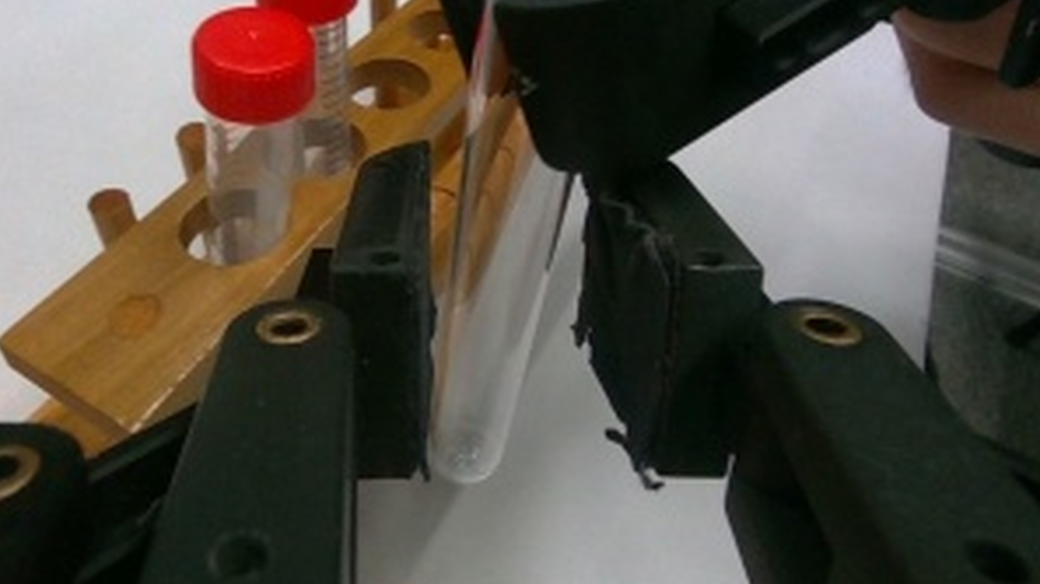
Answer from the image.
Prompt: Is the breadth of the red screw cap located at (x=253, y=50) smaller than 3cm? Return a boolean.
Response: True

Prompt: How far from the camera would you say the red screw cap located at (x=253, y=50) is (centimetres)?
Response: 12.7

